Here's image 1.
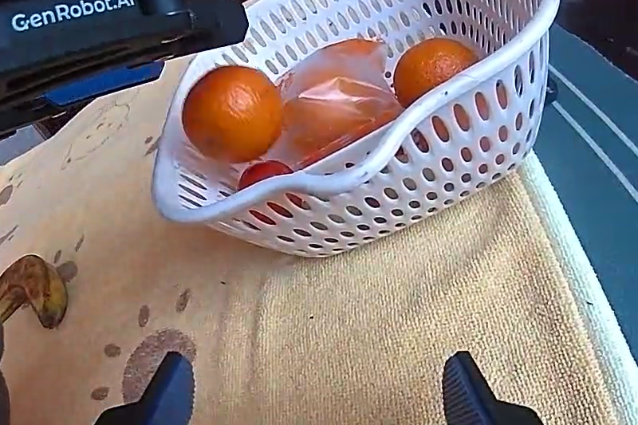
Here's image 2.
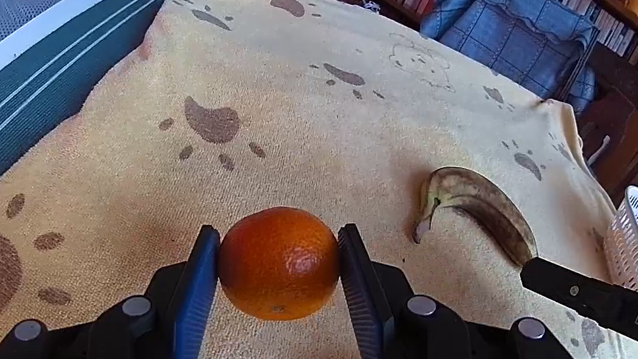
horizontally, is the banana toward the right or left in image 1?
left
